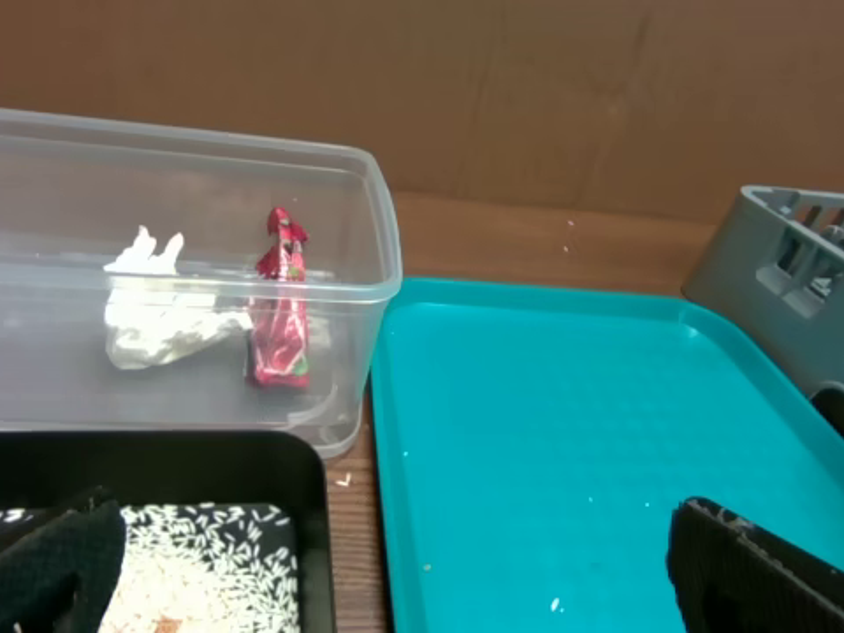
How far laterally do the gripper fingers have to travel to be aligned with the teal tray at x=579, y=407? Use a full sentence. The sideways correction needed to align the end effector with the teal tray is 11.6 cm to the right.
how far is the teal tray in front of gripper along the direction its pointing
Use a full sentence. To be level with the teal tray, the gripper must still advance 23.6 cm.
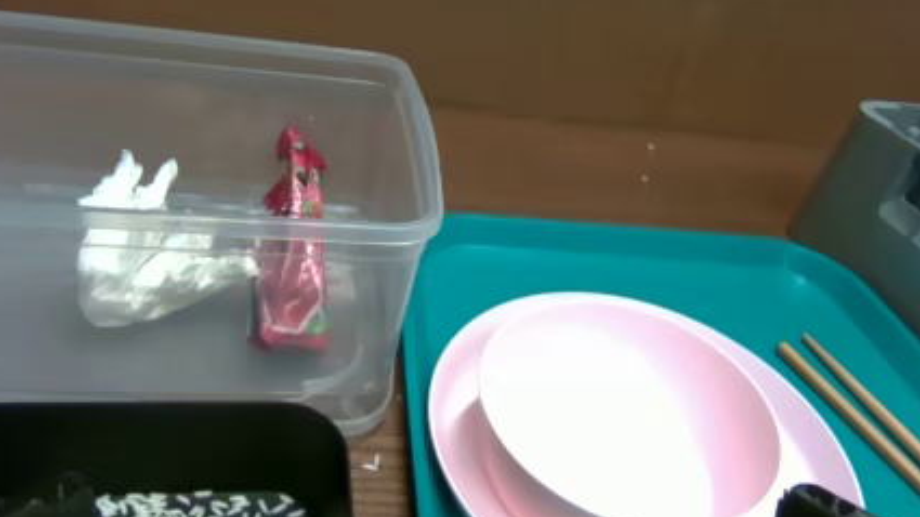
How far laterally do the gripper fingers have to travel to be aligned with the teal tray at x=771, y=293? Use a full sentence. The sideways correction needed to align the end effector with the teal tray is 21.2 cm to the right.
how far is the teal tray in front of gripper along the direction its pointing
Use a full sentence. To be level with the teal tray, the gripper must still advance 32.4 cm.
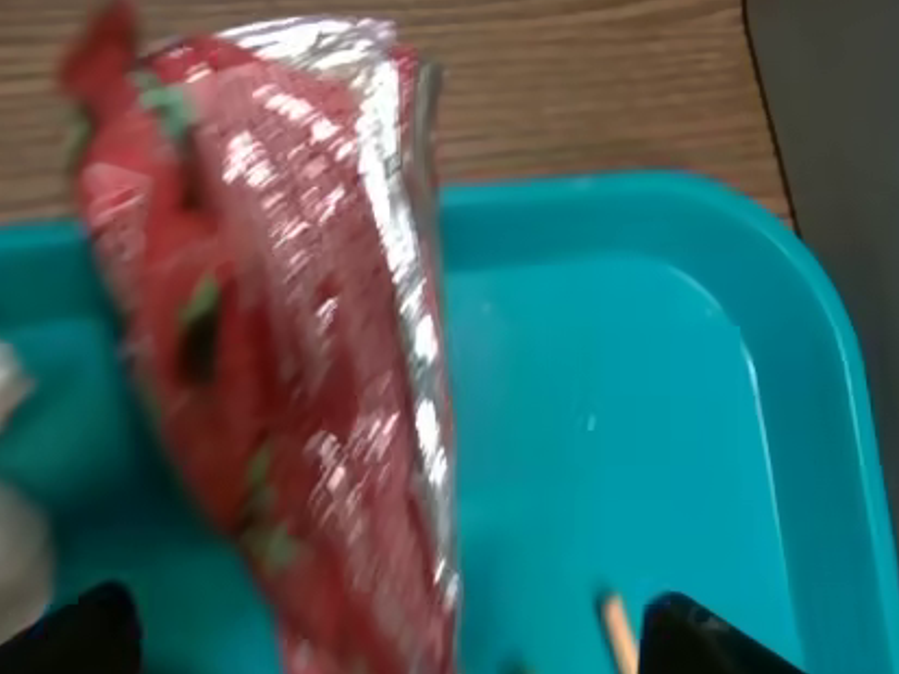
How far laterally do the gripper fingers have to travel to be aligned with the teal tray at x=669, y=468? Use a full sentence. The sideways correction needed to align the end effector with the teal tray is 6.3 cm to the right.
how far is the teal tray in front of gripper along the direction its pointing
Use a full sentence. To be level with the teal tray, the gripper must still advance 6.4 cm.
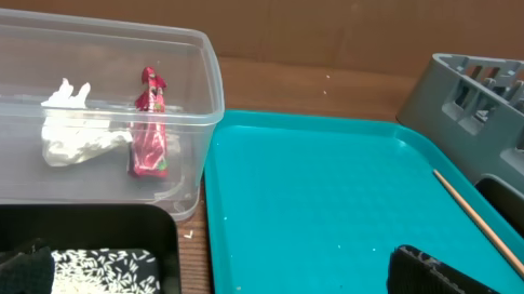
How far laterally do the gripper fingers have to travel to be aligned with the teal tray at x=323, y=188? Use a full sentence. The sideways correction needed to align the end effector with the teal tray is 10.6 cm to the right.
how far is the teal tray in front of gripper along the direction its pointing
Use a full sentence. To be level with the teal tray, the gripper must still advance 23.5 cm.
